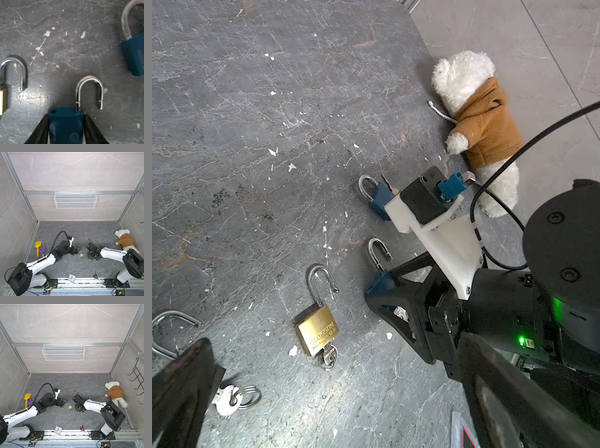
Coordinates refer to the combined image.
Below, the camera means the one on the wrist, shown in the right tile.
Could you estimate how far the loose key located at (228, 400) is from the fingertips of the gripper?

132 millimeters

